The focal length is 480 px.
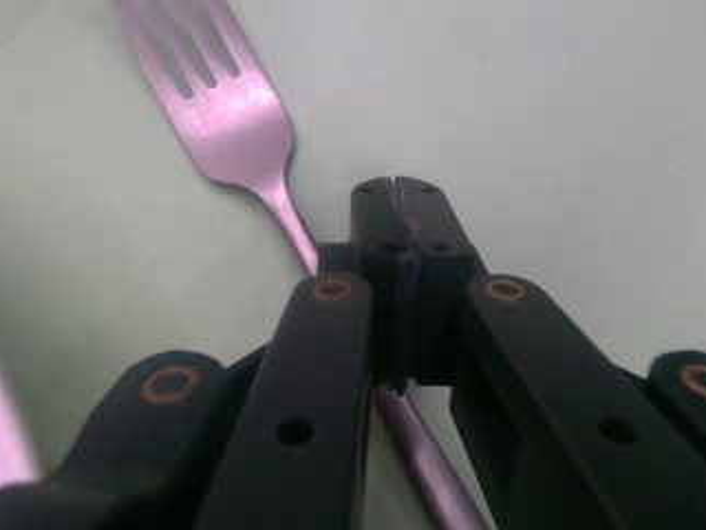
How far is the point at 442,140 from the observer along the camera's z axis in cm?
11.5

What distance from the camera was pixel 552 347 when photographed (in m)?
0.066

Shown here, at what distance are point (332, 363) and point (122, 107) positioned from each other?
79mm

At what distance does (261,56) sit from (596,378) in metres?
0.096

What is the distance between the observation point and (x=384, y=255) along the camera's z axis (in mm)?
82

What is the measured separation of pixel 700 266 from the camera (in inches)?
4.79

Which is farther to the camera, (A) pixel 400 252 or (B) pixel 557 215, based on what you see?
(B) pixel 557 215

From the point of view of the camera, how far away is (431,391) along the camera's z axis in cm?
10.2

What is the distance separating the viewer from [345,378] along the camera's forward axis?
6.1 cm

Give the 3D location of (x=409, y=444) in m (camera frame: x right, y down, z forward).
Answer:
(0.012, 0.038, 0.100)

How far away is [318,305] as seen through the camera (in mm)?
75

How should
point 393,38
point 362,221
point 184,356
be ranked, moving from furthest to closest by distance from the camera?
point 393,38
point 362,221
point 184,356

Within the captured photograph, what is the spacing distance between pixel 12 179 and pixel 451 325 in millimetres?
95

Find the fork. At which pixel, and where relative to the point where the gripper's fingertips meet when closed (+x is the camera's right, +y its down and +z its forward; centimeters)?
[223, 104], offset (-3.5, -3.1, 0.0)

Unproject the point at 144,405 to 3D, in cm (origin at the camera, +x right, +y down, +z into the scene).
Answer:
(-2.6, 1.8, 6.1)

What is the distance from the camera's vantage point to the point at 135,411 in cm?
6.0

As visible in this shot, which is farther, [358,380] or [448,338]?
[448,338]

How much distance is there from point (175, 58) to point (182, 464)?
0.090 meters
